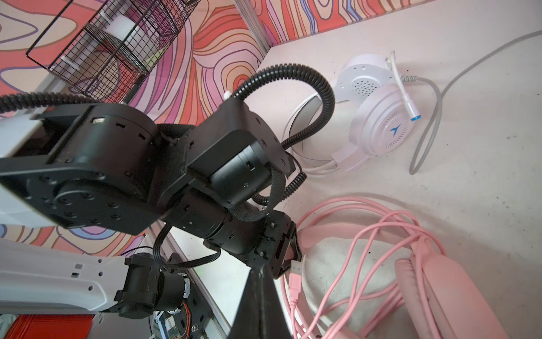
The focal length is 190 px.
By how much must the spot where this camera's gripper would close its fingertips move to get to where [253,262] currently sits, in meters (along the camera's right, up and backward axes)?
(-0.007, -0.048, -0.116)

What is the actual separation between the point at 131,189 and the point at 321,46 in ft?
1.986

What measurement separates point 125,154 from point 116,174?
0.050 feet

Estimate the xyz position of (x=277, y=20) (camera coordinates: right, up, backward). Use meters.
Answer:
(0.064, 0.488, -0.672)

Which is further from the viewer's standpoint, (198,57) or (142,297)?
(198,57)

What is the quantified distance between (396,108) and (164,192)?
10.97 inches

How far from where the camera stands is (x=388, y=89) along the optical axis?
24.3 cm

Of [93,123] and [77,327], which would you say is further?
[77,327]

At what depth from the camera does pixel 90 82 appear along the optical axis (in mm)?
436

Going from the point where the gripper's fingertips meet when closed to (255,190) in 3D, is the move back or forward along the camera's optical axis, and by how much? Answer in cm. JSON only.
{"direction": "forward", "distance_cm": 4.2}

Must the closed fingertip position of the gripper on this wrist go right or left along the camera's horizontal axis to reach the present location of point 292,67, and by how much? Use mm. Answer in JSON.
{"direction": "right", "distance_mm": 21}

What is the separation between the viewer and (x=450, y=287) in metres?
0.141

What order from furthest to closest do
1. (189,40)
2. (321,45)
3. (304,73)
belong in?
(189,40), (321,45), (304,73)

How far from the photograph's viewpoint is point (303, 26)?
0.633 meters

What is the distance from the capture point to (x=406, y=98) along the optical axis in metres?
0.227

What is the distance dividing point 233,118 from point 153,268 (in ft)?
1.178

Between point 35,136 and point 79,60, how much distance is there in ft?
1.525

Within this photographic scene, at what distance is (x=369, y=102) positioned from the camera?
24.9cm

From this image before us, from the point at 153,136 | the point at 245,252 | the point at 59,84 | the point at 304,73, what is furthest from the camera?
the point at 59,84

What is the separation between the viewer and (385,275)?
237 millimetres

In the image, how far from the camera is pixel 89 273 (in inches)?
10.82

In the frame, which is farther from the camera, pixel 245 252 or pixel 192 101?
pixel 192 101

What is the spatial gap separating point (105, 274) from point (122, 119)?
0.284 meters

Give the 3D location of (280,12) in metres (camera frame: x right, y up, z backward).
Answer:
(0.070, 0.493, -0.644)

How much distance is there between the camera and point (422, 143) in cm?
28.2

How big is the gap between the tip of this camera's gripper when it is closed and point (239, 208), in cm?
6.2

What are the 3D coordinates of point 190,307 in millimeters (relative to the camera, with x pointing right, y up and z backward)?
(-137, -258, -375)
